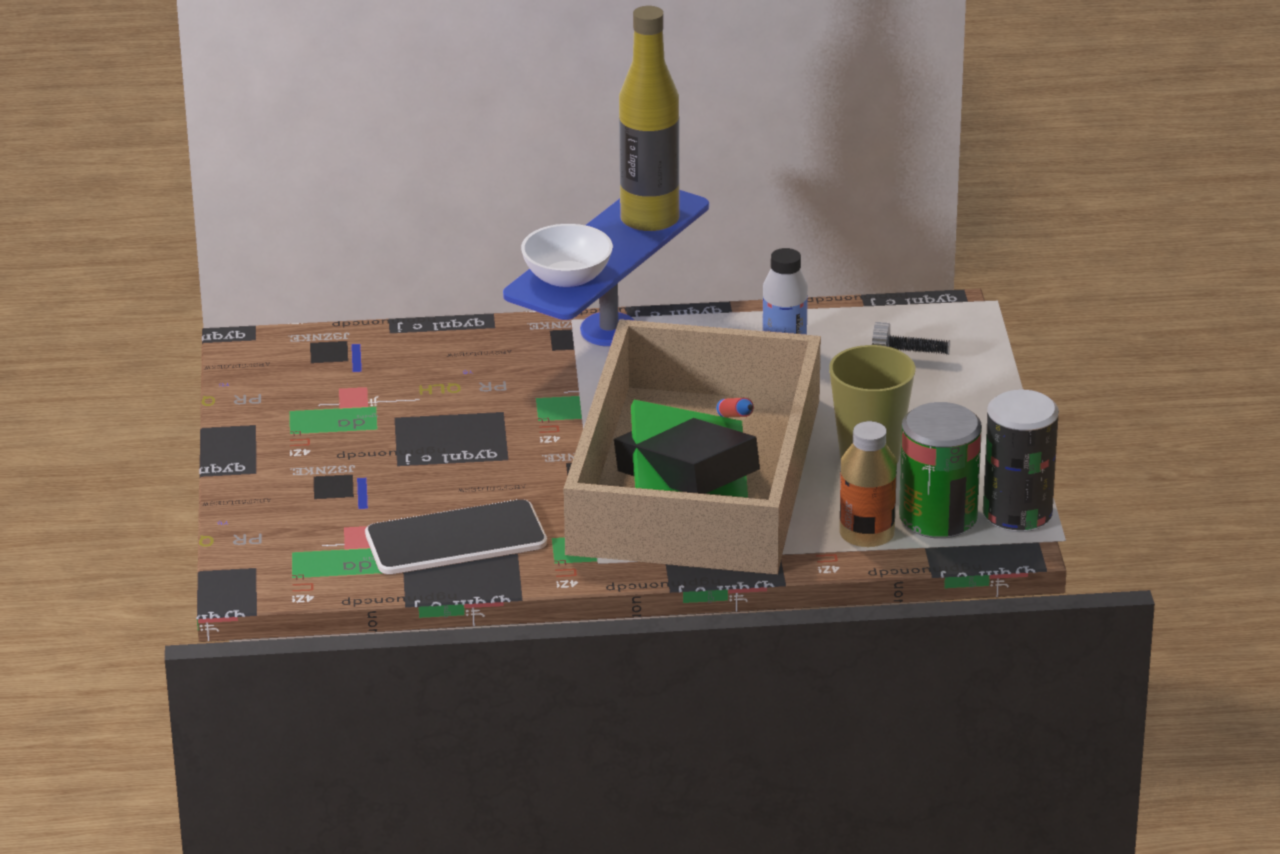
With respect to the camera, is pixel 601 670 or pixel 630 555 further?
pixel 630 555

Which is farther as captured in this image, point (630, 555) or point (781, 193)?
point (781, 193)

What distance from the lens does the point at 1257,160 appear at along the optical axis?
556.8 centimetres

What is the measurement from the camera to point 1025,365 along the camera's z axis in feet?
16.79

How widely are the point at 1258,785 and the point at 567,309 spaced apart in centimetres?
108.1

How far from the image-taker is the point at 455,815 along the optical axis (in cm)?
332.6

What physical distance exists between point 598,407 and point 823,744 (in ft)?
1.75

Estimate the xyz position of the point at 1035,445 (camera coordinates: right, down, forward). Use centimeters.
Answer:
(36.6, 1.7, 361.6)

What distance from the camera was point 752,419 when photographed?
150.90 inches

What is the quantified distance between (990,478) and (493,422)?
50.9 centimetres

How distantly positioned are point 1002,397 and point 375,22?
0.84m

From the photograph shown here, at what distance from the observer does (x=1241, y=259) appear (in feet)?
17.52

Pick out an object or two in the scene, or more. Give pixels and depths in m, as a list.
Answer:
- marker [735,407]: 3.688 m

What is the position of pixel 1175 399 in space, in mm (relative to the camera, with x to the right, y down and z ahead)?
(691, -35, 5047)

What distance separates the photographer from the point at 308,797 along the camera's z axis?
330.2cm

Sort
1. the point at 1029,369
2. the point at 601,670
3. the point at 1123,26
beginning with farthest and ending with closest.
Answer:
the point at 1123,26
the point at 1029,369
the point at 601,670

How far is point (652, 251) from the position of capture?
391.4 cm

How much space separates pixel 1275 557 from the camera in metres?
4.75
